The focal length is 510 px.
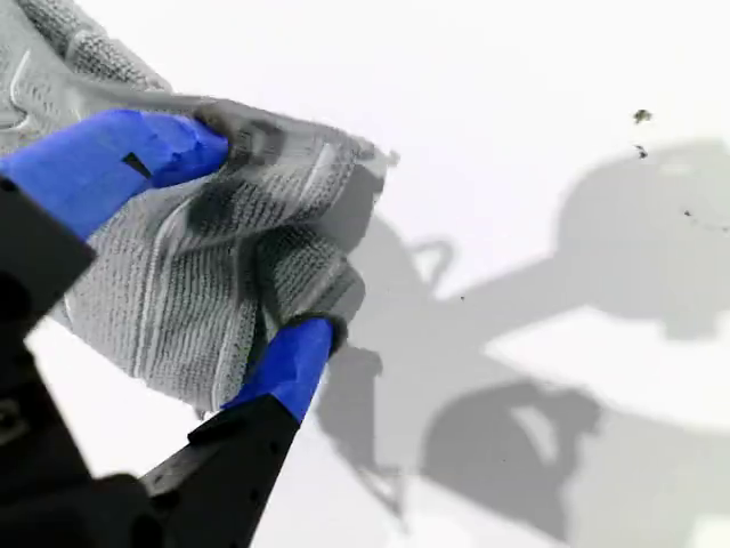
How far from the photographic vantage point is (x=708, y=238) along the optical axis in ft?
0.473

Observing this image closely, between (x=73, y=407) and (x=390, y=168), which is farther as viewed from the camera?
(x=73, y=407)

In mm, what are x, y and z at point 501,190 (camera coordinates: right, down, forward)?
(39, -25, 153)

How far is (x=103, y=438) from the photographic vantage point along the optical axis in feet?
0.762

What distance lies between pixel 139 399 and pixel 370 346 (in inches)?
4.20

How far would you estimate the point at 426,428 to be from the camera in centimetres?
19.0

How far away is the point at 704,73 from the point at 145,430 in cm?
23.6

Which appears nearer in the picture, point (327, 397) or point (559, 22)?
point (559, 22)

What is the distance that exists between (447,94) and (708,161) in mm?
71

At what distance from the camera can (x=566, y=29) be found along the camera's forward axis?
0.436ft

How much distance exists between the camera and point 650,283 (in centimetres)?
15.2

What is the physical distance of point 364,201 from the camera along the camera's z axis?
0.164 meters

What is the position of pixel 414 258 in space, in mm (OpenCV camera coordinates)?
(15, -5, 168)

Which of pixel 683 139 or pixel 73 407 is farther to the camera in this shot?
pixel 73 407

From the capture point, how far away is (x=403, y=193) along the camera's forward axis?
0.160 meters

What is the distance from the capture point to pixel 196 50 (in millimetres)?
158

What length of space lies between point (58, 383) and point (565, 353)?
0.684 feet

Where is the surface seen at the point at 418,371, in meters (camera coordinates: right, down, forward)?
(0.017, 0.035, 0.183)

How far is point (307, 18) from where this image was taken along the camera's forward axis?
14.7cm

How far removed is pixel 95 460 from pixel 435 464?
15.8 cm

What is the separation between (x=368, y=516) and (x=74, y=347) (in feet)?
0.461
